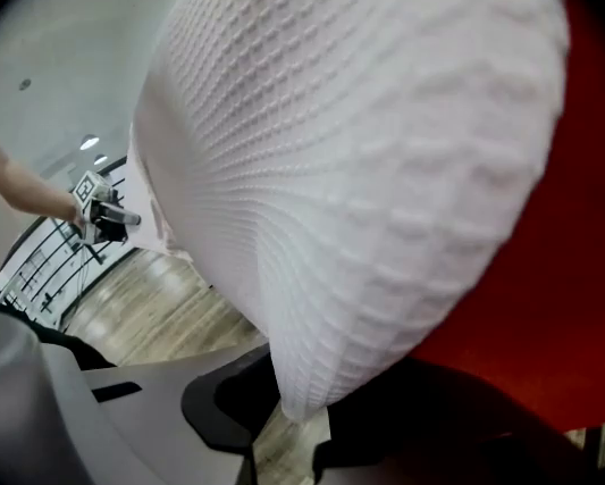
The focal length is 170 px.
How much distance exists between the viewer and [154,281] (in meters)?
1.071

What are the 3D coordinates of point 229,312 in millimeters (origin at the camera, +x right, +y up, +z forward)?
(-378, -361, 801)

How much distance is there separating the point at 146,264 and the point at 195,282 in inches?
32.15

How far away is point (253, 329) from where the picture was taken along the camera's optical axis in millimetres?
714

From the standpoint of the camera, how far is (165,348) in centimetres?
65.0

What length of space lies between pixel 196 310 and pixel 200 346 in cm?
23.0

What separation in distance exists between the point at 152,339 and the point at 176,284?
408 mm

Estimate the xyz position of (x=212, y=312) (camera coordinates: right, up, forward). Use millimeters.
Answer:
(-483, -373, 810)

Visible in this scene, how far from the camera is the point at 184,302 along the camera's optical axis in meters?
0.881

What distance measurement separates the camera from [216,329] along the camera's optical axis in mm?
728

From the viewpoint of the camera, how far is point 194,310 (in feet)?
2.727

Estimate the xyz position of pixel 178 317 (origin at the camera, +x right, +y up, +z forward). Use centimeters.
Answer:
(-71.3, -42.1, 80.1)

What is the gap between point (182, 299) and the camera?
903 mm

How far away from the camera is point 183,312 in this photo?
0.821 meters

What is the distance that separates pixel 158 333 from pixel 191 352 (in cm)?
29.6

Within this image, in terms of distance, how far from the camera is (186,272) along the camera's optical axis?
1102mm
